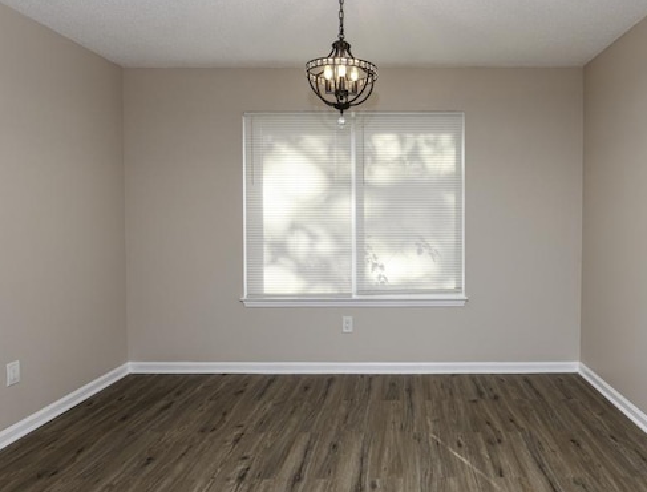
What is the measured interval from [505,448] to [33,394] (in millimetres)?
3003

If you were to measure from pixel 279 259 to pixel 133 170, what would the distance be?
150cm

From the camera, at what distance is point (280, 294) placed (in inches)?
155

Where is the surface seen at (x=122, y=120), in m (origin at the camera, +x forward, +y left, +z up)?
(3.91, 1.74, 1.10)

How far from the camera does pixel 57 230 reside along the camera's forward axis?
322cm

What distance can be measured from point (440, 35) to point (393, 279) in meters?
2.00

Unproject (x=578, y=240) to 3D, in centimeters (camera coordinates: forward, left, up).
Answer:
(361, -221, 5)

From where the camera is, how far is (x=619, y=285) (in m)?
2.99

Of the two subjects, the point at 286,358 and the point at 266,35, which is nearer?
the point at 266,35

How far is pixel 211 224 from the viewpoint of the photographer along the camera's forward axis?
3.91 m

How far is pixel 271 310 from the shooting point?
393 centimetres

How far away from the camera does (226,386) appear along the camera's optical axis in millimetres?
3694

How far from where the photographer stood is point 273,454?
2.65 meters

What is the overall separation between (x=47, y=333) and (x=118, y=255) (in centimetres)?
92

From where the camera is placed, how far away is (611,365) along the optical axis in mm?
3138

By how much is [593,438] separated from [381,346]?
1.70 metres

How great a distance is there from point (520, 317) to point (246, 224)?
252 centimetres

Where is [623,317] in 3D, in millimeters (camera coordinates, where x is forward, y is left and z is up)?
(2957, -2125, -502)

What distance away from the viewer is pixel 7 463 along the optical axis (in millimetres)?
2676

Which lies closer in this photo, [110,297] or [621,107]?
[621,107]
